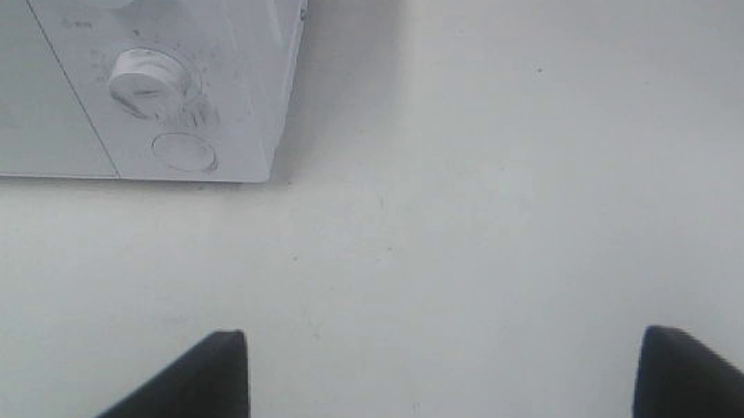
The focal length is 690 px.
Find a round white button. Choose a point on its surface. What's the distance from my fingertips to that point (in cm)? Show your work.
Where the fingertips would meet: pixel (443, 378), depth ≈ 12.0 cm
Round white button: pixel (186, 152), depth ≈ 41.5 cm
Forward = object depth − fingertip depth = 41.5 − 12.0 = 29.5 cm
Right of the fingertips ≈ -15.3 cm
Down from the fingertips ≈ -5.9 cm
Distance = √(forward² + right² + down²) = √(29.5² + (-15.3)² + (-5.9)²) = 33.8 cm
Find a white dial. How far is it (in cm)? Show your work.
Location: (148, 83)
Edge pixels: (140, 116), (159, 51)
Apparent span = √((159 − 140)² + (116 − 51)²) = 68 px
Real span ≈ 3.7 cm
Distance from the camera = focal length × real span / apparent span = 690 × 3.7 / 68 = 37.5 cm
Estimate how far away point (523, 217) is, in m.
0.456
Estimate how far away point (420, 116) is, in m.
0.506
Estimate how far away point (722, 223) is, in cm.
46.2
